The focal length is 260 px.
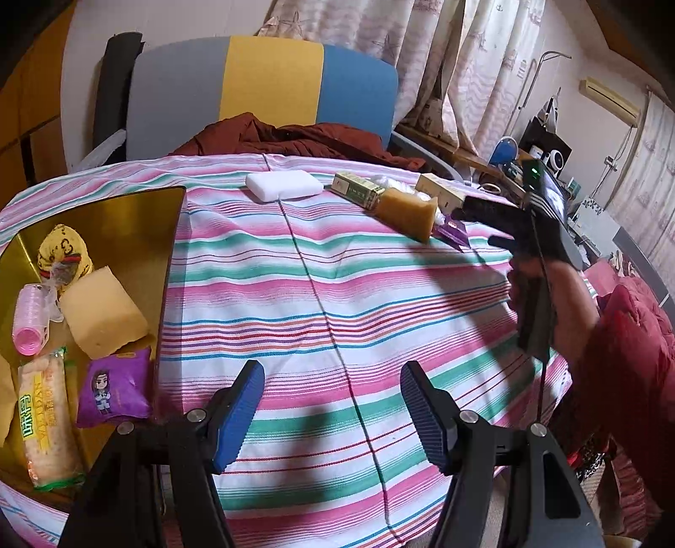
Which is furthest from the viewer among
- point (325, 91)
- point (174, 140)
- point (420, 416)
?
point (325, 91)

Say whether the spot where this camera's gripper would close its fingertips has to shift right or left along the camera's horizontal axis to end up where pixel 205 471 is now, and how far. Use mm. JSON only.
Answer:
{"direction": "left", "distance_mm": 33}

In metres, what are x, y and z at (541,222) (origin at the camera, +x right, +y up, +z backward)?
(0.198, 0.068, -0.178)

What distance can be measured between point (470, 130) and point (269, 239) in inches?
67.34

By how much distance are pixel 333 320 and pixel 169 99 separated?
3.298 ft

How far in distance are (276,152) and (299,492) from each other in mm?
600

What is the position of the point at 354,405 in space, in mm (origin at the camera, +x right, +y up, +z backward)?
(15, -73, -160)

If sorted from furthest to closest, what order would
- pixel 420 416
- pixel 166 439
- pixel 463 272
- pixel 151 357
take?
pixel 463 272
pixel 151 357
pixel 420 416
pixel 166 439

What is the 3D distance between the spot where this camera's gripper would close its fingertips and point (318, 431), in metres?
0.05

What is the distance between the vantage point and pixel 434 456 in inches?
2.73

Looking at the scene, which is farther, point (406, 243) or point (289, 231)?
point (406, 243)

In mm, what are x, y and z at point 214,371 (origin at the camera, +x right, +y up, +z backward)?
(-78, -50, -155)

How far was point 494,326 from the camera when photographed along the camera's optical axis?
247 mm

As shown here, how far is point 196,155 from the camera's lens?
46.5 centimetres

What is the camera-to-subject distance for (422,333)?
8.55 inches

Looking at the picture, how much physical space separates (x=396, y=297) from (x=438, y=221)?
0.18 meters

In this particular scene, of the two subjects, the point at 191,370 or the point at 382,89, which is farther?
the point at 382,89

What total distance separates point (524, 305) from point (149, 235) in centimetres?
40.1

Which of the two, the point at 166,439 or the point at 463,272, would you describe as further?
the point at 463,272

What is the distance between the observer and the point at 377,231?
1.038 ft

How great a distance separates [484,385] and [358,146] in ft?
2.06

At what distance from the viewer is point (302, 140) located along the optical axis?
21.79 inches

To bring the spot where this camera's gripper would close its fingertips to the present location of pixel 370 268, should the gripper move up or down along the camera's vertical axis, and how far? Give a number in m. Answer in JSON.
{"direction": "up", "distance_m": 0.061}

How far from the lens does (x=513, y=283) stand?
0.738 ft

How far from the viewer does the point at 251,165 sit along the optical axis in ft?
1.27

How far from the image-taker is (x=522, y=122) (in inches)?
56.62

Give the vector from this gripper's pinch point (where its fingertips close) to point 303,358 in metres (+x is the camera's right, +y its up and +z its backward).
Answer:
(-0.019, -0.009, -0.045)
